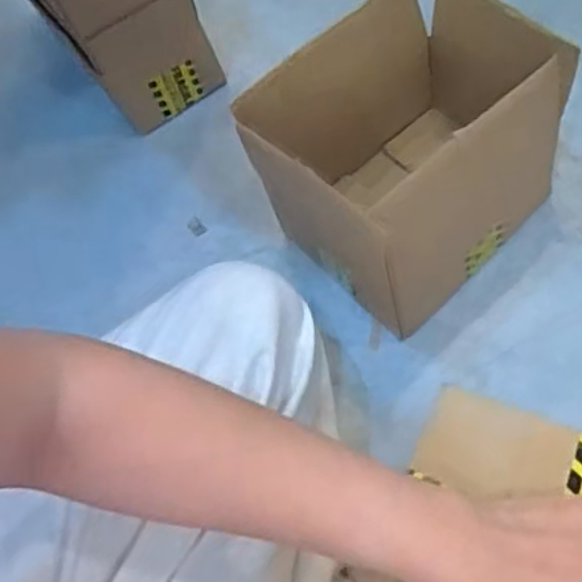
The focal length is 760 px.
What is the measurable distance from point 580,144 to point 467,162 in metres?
0.22

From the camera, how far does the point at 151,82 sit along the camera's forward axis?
2.404 feet

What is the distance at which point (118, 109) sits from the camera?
771mm

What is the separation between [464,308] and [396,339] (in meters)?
0.06

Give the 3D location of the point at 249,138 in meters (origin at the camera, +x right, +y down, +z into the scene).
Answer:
(-0.029, -0.110, 0.543)

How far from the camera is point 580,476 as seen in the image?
1.360ft

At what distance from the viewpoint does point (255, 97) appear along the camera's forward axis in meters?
0.56

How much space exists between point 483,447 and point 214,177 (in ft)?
1.33

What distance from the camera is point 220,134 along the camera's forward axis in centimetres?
75.4

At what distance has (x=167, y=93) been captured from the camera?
2.468 feet

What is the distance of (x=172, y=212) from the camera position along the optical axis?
726 mm

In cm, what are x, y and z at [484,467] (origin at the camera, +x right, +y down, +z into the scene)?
(10.5, 9.2, 42.5)

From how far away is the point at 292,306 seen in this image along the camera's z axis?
1.852ft

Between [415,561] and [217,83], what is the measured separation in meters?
0.55

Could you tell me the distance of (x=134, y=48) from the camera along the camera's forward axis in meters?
0.69

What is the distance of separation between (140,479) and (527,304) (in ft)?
1.23

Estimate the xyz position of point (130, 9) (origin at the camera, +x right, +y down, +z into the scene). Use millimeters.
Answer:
(-138, -243, 651)
